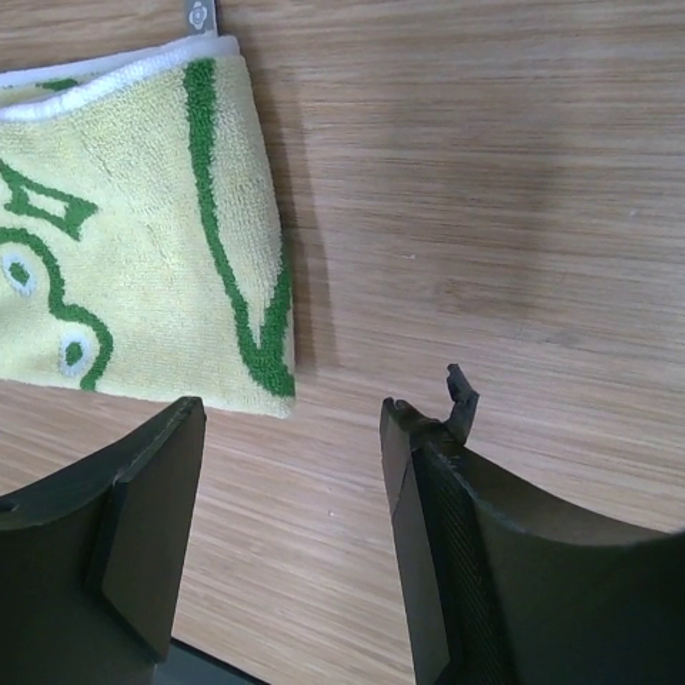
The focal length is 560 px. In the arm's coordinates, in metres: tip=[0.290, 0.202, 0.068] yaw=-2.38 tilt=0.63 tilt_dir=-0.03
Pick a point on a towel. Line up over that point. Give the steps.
Towel: at (84, 231)
Going straight down, the gripper lands at: (366, 333)
Error right in the picture: about -0.108 m
Error up in the picture: about 0.027 m
Picture right, in the arm's axes = (cos(yaw), sin(yaw)) = (cos(-2.38), sin(-2.38)) = (-0.724, -0.690)
Picture up, in the arm's axes = (-sin(yaw), cos(yaw)) = (0.690, -0.724)
Move = error right * picture right + error up * picture up = -0.108 * (-0.724, -0.690) + 0.027 * (0.690, -0.724) = (0.097, 0.055) m
New position = tip + move = (0.290, 0.202) + (0.097, 0.055) = (0.387, 0.257) m
Distance to move = sqrt(0.097^2 + 0.055^2) = 0.112 m
Lined up already (within 0.02 m)? 0.112 >= 0.02, so no
